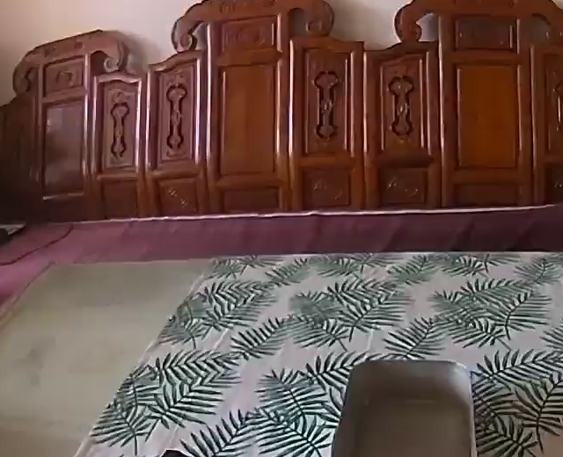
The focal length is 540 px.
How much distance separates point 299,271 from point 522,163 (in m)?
0.89

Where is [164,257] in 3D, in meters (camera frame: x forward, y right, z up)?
(1.380, -0.306, -0.067)

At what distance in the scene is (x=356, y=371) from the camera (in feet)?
1.75

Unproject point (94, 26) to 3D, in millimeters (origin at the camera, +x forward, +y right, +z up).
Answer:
(1775, -700, 722)

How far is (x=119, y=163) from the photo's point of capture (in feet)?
5.86

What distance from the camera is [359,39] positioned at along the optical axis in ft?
5.19

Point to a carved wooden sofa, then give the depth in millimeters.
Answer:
[332,125], 1586 millimeters

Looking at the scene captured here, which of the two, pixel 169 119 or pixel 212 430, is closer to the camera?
pixel 212 430

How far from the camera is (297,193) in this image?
64.22 inches

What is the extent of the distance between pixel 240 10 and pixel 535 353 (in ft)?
4.56

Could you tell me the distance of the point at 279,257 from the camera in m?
0.99

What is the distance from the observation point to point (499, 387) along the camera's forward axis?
54.7 centimetres

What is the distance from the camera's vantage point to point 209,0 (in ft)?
5.34

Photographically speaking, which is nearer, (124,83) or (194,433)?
(194,433)

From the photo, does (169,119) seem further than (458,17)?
Yes

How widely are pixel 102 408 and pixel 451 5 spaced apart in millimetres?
1388

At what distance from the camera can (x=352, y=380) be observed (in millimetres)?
524

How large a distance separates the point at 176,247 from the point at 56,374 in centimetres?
74.6

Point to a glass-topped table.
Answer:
[51,353]
